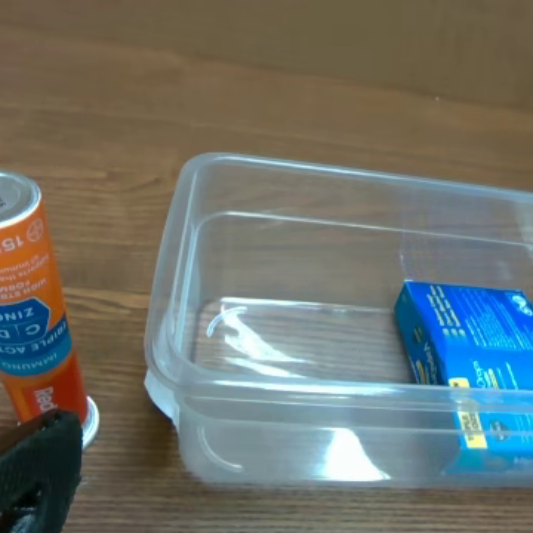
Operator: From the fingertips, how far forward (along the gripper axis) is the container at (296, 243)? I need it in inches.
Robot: roughly 7.2 in
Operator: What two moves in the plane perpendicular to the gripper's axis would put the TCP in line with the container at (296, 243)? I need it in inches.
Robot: left 0.3 in and down 1.4 in
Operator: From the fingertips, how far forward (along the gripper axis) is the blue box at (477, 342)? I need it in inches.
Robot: roughly 5.8 in
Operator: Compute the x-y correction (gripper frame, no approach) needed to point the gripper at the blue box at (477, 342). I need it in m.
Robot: right 0.092 m and down 0.080 m
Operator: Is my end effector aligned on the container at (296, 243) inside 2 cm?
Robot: no
